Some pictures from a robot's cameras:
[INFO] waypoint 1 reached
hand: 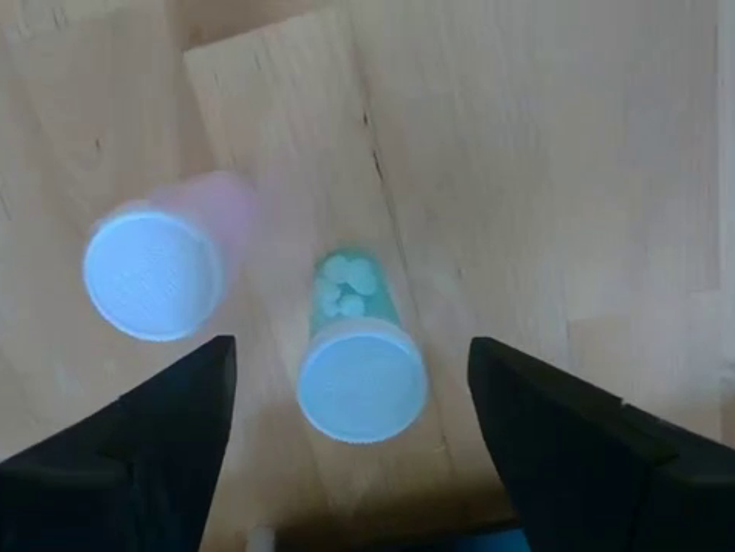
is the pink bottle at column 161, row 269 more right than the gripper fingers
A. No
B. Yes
A. No
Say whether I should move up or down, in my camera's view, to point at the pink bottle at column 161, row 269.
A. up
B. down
A. up
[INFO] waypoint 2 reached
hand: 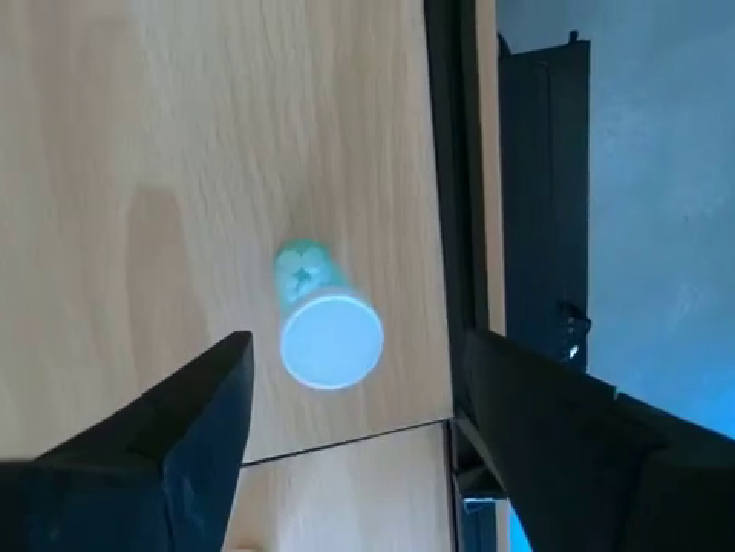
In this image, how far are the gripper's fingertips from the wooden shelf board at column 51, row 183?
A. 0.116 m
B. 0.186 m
A. 0.116 m
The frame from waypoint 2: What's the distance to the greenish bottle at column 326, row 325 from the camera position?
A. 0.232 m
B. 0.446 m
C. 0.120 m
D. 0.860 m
C. 0.120 m
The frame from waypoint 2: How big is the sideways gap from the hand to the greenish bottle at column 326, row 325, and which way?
0.006 m left
